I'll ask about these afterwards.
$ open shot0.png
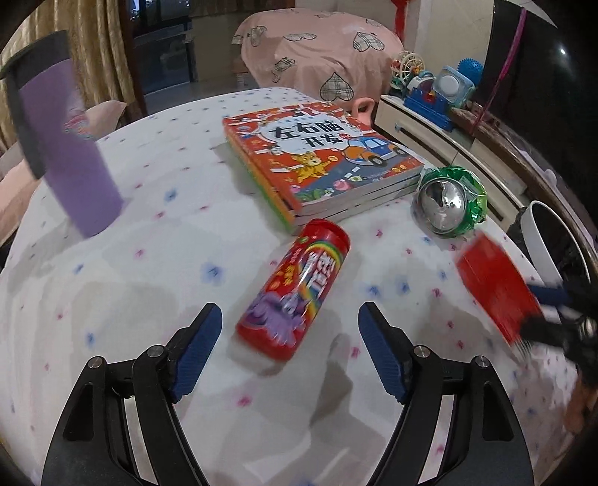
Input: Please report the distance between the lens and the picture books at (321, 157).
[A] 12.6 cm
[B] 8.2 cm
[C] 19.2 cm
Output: [C]
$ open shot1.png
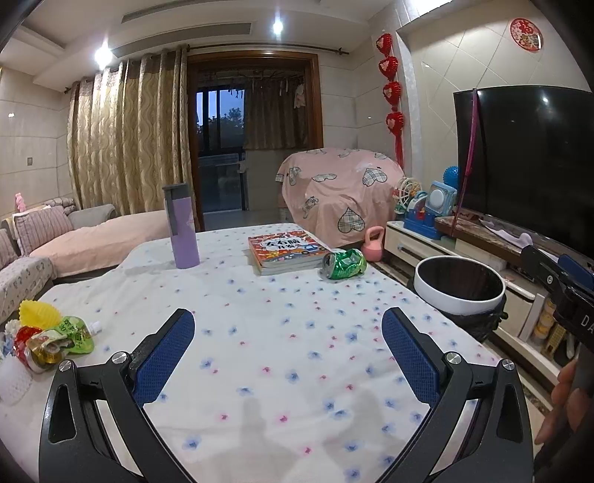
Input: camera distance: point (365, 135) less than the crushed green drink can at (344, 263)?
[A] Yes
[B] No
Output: [B]
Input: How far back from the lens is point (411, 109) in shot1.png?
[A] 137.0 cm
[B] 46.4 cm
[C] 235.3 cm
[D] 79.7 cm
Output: [A]
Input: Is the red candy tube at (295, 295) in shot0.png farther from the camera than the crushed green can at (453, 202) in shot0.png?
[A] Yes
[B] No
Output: [B]
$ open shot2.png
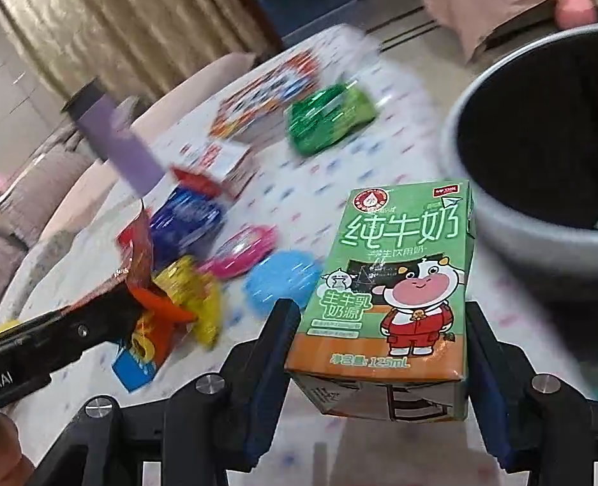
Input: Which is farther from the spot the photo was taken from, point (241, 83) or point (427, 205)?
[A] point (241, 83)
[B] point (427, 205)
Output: [A]
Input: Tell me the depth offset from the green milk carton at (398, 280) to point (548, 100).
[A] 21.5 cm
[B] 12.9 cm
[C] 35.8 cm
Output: [B]
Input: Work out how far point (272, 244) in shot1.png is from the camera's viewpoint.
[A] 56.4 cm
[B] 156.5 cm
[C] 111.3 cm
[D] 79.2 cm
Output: [A]
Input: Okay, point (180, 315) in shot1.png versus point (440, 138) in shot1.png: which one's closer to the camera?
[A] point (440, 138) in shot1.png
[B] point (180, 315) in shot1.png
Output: [B]
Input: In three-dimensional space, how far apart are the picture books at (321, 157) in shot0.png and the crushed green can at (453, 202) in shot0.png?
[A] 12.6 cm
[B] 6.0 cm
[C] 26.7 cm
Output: [A]
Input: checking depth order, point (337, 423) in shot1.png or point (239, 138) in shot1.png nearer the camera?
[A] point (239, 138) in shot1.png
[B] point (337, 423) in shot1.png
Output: [B]
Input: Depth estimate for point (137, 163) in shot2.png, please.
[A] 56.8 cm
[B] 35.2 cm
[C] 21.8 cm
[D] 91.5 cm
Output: [A]
